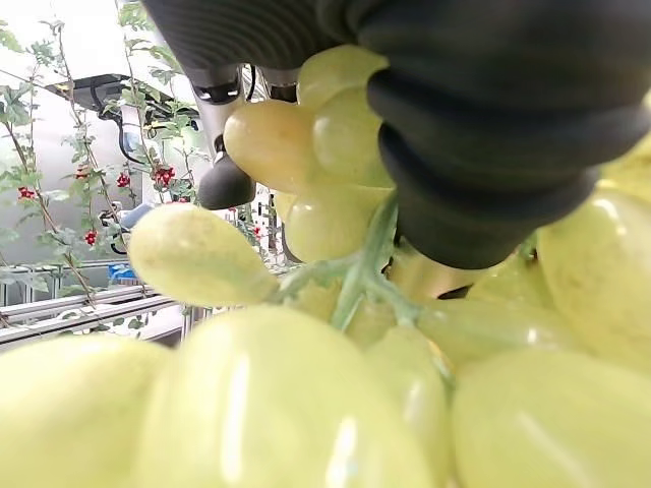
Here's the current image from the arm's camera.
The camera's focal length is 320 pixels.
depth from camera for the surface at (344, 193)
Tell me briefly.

Around 8.0 centimetres.

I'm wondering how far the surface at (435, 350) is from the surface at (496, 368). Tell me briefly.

1.1 centimetres or so.

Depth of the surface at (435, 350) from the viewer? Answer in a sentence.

I'd say 6.2 centimetres.

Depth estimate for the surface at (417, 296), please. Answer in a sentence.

That's 7.7 centimetres.

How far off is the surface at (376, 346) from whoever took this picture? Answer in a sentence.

The depth is 6.2 centimetres.

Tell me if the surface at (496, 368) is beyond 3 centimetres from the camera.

Yes

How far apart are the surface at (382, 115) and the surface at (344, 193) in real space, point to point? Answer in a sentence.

It comes to 2.3 centimetres.

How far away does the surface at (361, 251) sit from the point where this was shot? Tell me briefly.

Around 7.5 centimetres.

